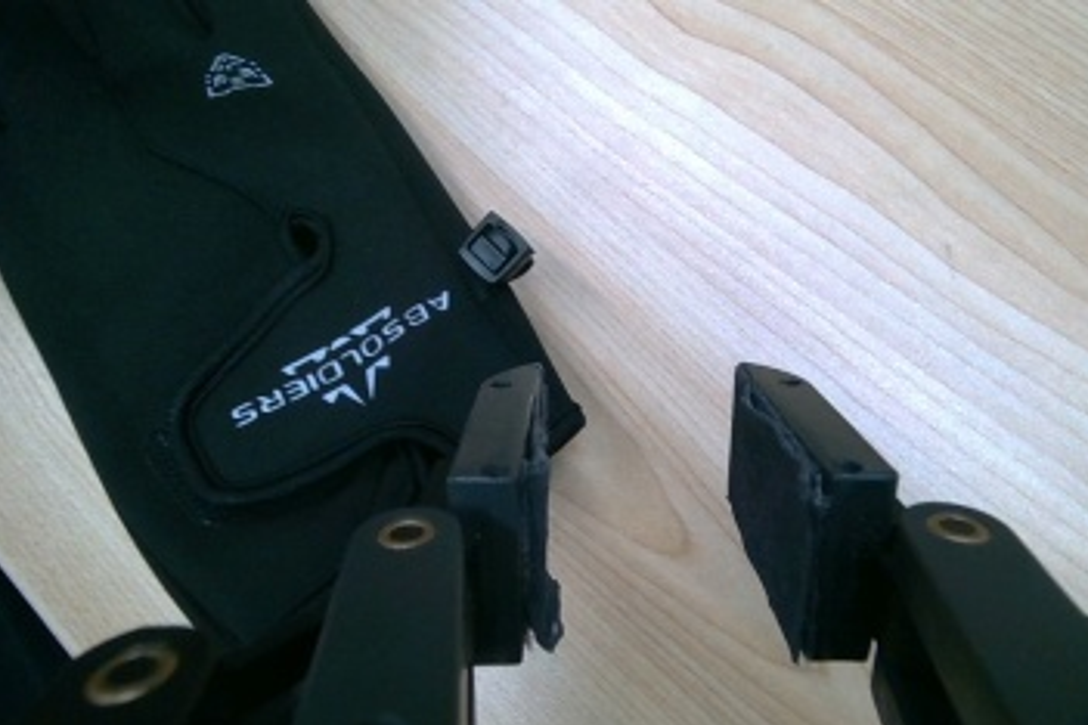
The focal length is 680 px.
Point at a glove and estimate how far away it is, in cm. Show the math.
Pixel: (193, 184)
Opposite edges: (44, 354), (418, 152)
Apparent span = sqrt((418 - 44)^2 + (354 - 152)^2) = 425 px
Real span ≈ 10.1 cm
Distance from the camera = focal length * real span / apparent span = 680 * 10.1 / 425 = 16.2 cm
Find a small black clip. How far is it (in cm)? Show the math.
Pixel: (497, 252)
Opposite edges: (474, 229), (520, 275)
Apparent span = sqrt((520 - 474)^2 + (275 - 229)^2) = 65 px
Real span ≈ 1.5 cm
Distance from the camera = focal length * real span / apparent span = 680 * 1.5 / 65 = 15.7 cm
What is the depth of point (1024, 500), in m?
0.159
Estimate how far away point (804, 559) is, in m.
0.075
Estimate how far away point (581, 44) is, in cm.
19.3
